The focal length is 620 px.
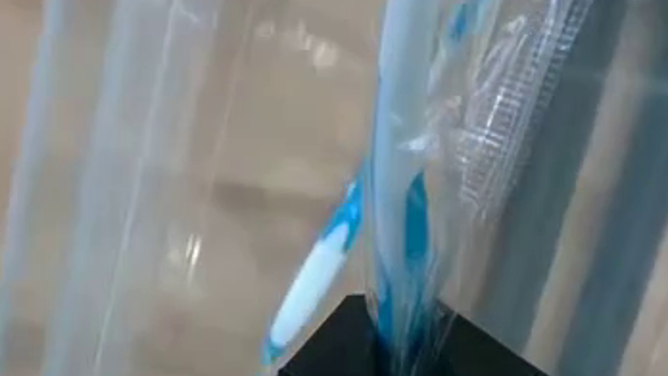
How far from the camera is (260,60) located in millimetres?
252

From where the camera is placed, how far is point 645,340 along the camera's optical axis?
317mm

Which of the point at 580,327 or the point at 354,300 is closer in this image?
the point at 354,300

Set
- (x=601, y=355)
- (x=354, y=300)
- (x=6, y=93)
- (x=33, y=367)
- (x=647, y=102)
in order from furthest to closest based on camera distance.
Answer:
(x=601, y=355)
(x=647, y=102)
(x=33, y=367)
(x=6, y=93)
(x=354, y=300)

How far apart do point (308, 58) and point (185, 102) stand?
2.05 inches

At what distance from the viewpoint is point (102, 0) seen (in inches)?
9.36

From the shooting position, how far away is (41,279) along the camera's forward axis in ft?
0.827

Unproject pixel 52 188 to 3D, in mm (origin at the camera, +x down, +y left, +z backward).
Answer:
(1, 111, -246)

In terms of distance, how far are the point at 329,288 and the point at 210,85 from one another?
0.100 meters

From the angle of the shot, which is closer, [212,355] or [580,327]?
[212,355]

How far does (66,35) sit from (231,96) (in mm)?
65

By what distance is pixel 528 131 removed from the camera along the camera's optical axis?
27.5 centimetres

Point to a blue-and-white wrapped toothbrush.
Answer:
[394,267]

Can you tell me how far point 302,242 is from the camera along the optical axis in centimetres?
27.0

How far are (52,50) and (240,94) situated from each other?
7.1 cm

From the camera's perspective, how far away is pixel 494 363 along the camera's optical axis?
7.6 centimetres

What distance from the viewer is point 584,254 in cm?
29.6

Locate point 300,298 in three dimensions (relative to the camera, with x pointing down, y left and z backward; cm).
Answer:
(4.9, 1.5, -27.4)
